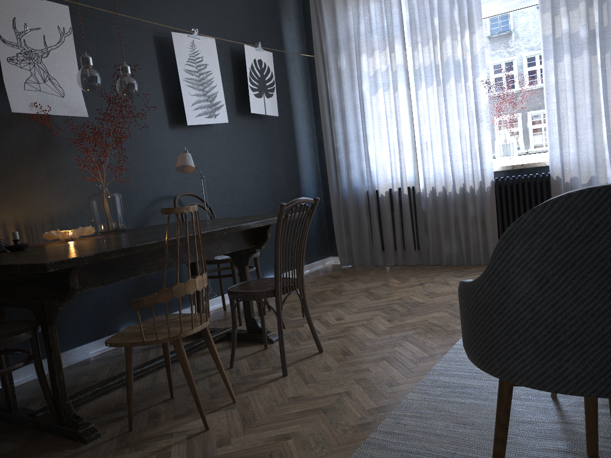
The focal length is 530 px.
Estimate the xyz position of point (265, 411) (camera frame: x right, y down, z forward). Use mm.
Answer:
(-161, 694, 2112)

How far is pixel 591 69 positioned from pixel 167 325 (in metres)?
3.68

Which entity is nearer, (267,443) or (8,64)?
(267,443)

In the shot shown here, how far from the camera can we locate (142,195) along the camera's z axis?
11.8 ft

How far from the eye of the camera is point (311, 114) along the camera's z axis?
18.0ft

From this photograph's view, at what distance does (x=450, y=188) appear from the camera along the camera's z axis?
15.3 feet

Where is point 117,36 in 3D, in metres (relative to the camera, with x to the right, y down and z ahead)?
(-1.24, -1.32, 3.48)

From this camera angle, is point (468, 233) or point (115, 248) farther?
point (468, 233)

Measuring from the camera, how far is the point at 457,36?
14.6 feet

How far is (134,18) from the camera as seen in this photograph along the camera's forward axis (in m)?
3.46

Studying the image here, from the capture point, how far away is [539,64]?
14.8 ft

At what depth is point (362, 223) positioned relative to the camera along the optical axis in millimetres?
5187

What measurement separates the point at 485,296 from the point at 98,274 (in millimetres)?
1529

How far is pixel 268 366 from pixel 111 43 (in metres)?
2.33

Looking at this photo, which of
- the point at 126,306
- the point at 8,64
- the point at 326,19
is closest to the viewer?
the point at 8,64

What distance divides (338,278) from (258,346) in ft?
6.18

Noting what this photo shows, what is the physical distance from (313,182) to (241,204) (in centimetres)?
120

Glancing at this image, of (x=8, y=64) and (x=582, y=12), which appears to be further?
(x=582, y=12)

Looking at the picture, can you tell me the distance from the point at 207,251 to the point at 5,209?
1.14 metres

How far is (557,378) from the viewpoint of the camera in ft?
3.82

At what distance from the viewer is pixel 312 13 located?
5139 millimetres

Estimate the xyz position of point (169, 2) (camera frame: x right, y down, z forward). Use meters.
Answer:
(-1.00, -1.72, 3.87)

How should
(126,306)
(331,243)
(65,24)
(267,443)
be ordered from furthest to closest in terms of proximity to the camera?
(331,243)
(126,306)
(65,24)
(267,443)
